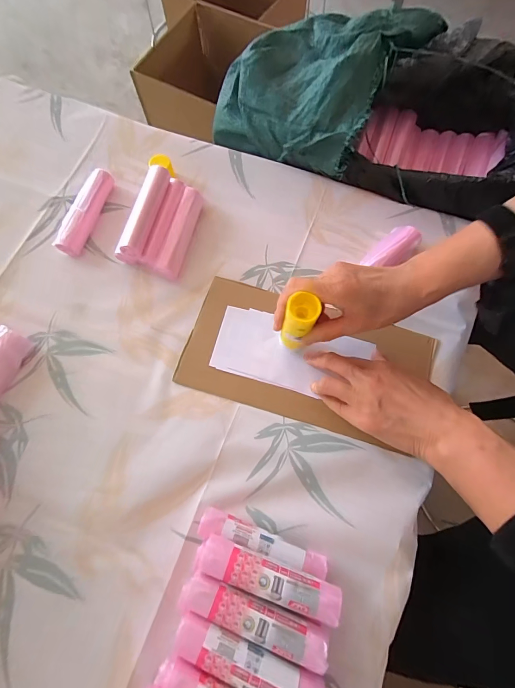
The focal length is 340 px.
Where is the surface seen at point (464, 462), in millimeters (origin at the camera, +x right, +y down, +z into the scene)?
(161, 92, 268)

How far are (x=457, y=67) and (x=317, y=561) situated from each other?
0.560 meters

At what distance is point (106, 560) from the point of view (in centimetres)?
33.3

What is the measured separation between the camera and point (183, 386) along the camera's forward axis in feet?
1.272

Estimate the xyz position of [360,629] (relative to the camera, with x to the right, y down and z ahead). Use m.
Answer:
(0.092, 0.256, 0.310)

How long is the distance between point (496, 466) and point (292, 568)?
187mm

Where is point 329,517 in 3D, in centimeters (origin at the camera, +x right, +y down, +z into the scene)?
(7.1, 17.0, 34.0)

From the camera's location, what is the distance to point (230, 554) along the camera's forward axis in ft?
0.986

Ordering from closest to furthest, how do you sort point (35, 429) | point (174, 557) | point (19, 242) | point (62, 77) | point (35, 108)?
1. point (174, 557)
2. point (35, 429)
3. point (19, 242)
4. point (35, 108)
5. point (62, 77)

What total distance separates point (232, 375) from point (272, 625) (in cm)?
22.4

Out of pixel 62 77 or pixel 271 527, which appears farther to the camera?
pixel 62 77

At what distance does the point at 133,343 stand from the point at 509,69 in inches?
23.18

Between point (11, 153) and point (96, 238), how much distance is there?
0.206 meters

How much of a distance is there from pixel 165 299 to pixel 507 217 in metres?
0.349

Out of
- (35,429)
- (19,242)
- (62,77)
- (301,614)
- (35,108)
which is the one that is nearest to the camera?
(301,614)

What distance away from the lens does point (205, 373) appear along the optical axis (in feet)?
1.280

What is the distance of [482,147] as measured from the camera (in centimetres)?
47.5

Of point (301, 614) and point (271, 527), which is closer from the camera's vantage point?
point (301, 614)

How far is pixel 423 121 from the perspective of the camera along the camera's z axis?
48.2cm

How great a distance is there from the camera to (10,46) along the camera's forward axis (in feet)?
4.047

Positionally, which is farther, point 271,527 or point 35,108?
point 35,108

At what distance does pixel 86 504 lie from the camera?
1.143 ft

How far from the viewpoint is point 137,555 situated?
333mm
